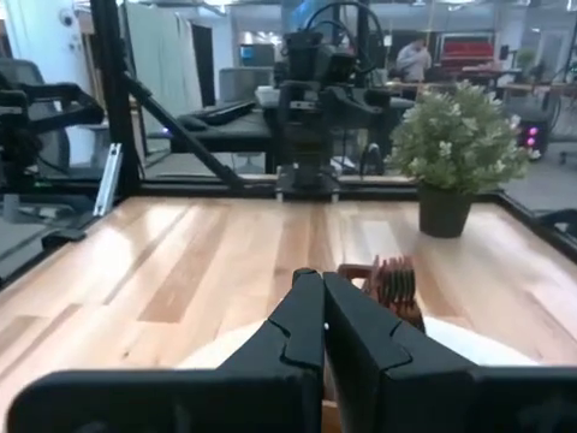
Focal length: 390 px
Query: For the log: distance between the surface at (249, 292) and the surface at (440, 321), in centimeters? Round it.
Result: 21 centimeters
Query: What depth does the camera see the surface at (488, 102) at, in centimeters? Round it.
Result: 51 centimeters
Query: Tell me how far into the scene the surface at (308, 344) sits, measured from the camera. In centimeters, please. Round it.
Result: 7 centimeters
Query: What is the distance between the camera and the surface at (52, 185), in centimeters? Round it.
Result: 79 centimeters
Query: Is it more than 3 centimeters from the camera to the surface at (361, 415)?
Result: yes
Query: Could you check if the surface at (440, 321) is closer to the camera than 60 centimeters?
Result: yes
